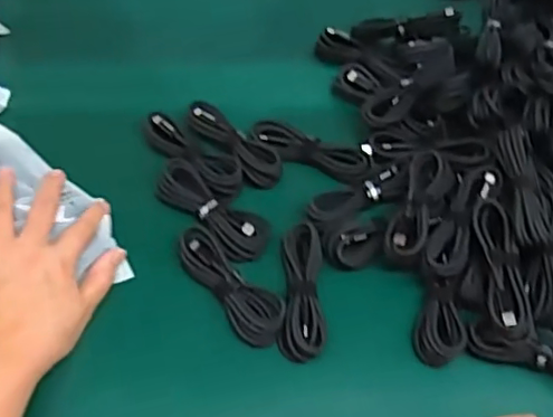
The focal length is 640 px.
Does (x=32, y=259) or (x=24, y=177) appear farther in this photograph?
(x=24, y=177)

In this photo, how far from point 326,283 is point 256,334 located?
6.9 cm

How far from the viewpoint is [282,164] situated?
22.48 inches

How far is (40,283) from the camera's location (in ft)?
1.501

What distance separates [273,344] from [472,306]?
0.158m

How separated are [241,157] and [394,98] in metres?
0.150

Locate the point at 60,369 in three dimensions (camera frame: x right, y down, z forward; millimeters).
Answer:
(-162, 121, 476)

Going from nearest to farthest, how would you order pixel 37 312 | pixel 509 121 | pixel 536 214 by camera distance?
1. pixel 37 312
2. pixel 536 214
3. pixel 509 121

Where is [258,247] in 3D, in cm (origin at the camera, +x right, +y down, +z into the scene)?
(-1.5, 3.2, 52.3)

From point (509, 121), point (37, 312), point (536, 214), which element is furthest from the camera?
point (509, 121)

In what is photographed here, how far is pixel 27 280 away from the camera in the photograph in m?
0.456

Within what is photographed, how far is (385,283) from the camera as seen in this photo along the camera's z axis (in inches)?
20.12

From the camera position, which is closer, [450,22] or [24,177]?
[24,177]

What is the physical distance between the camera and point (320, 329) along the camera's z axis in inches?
19.06

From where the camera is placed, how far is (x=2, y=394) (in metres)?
0.410

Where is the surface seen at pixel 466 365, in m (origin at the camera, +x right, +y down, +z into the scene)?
(0.145, 0.119, 0.486)

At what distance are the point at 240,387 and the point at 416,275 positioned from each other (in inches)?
6.50

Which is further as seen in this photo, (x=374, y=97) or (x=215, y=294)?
(x=374, y=97)

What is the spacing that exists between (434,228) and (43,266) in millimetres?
306

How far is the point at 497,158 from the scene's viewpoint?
0.539 m

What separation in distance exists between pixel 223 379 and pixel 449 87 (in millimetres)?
329

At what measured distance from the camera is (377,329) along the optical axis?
1.620 ft

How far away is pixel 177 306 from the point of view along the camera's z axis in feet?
1.650
